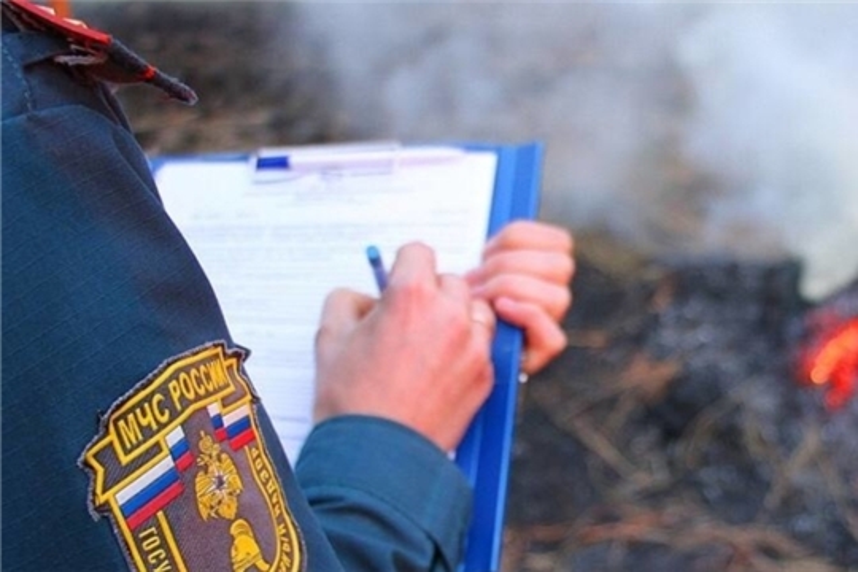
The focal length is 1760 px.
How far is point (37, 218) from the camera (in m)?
0.721
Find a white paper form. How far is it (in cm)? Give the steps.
Pixel: (315, 251)
Opposite edges: (216, 293), (493, 175)
Size in pixels = sqrt((493 - 216)^2 + (293 - 175)^2) = 301 px
True size ≈ 18.5 cm
Distance from the camera = focal length * true size / size in pixels = 1760 * 18.5 / 301 = 108.2 cm
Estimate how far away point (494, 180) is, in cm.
110.4
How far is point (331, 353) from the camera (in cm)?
99.0
